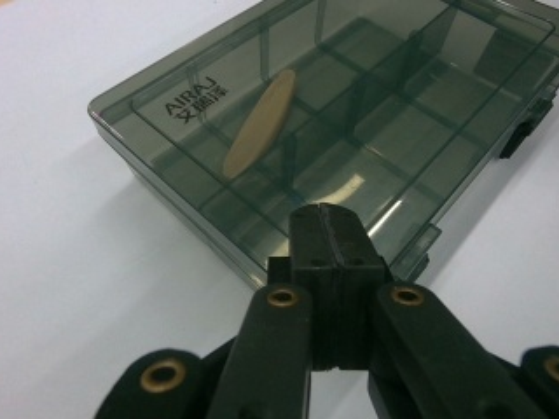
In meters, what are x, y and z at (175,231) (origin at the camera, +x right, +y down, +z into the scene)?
(-0.049, 0.010, 0.179)

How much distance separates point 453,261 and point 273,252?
0.083m

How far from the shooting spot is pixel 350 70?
23.4 cm

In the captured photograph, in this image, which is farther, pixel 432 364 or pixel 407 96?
pixel 407 96

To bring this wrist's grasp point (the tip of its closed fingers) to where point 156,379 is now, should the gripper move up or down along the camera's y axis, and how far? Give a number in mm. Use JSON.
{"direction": "down", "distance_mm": 17}

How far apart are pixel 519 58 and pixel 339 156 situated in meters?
0.117

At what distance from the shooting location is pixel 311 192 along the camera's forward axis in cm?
18.9

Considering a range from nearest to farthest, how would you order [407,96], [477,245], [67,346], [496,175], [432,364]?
[432,364]
[67,346]
[477,245]
[496,175]
[407,96]

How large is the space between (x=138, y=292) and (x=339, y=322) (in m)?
0.114

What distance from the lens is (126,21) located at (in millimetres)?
258

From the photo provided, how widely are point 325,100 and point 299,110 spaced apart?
18mm

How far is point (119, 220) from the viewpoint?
0.182 m

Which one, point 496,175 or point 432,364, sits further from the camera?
point 496,175

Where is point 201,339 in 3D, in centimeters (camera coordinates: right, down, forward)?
(-3.1, 5.3, 15.5)

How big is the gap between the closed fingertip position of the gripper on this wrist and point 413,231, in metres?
0.040

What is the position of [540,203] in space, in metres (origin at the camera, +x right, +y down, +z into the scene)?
(0.134, -0.003, 0.189)

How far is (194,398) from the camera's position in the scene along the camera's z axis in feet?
0.167

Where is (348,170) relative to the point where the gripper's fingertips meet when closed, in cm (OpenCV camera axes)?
(2.3, -2.8, 8.3)

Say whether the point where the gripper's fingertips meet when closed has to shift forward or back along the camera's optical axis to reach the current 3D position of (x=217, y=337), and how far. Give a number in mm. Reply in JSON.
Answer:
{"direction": "forward", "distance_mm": 42}

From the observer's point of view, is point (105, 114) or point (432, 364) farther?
point (105, 114)

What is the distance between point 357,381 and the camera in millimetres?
147

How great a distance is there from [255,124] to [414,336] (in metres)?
0.160

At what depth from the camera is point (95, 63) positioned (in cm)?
23.6

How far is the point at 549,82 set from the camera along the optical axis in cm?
18.3

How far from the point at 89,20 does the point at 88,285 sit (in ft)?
0.626

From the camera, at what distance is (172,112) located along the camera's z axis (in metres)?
0.189

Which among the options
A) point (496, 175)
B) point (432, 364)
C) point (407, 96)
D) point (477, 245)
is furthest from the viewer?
point (407, 96)
